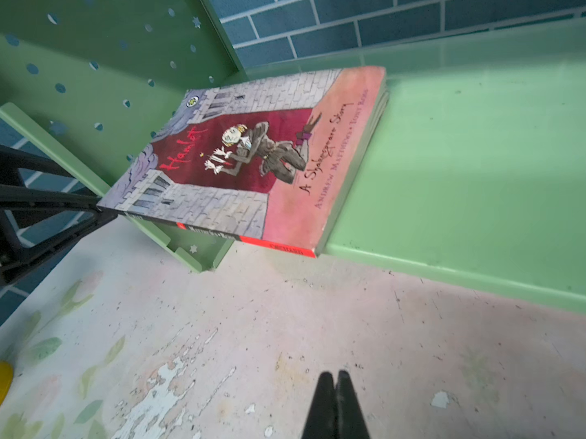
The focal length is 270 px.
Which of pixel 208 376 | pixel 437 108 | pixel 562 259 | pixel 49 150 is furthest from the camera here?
pixel 208 376

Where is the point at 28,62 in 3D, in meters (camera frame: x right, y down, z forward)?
(-0.171, -0.097, 0.212)

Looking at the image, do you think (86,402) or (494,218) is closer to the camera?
(494,218)

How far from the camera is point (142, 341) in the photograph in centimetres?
31.6

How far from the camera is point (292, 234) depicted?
138mm

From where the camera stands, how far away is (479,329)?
0.190 meters

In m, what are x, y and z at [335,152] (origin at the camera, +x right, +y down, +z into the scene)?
(0.026, -0.037, 0.161)

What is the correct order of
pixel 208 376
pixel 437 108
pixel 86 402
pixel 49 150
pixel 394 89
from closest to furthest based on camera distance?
pixel 437 108 → pixel 394 89 → pixel 49 150 → pixel 208 376 → pixel 86 402

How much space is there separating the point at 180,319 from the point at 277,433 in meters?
0.159

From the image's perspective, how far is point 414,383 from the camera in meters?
0.188

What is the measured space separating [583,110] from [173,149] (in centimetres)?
27.1

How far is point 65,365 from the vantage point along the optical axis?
0.340 meters

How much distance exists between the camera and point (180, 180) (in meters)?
0.214

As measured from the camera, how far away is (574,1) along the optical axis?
29.5cm

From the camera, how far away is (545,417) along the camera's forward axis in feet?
0.483

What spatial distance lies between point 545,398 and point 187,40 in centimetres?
40.5

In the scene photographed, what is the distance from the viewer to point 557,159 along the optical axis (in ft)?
0.368

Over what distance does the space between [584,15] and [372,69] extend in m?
0.350

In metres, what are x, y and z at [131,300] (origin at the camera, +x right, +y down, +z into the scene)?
(-0.192, 0.093, 0.363)

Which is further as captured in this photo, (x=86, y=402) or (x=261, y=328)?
(x=86, y=402)

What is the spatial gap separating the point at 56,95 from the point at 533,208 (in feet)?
0.991

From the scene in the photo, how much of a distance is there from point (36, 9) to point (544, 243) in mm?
321

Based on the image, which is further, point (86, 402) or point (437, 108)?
point (86, 402)
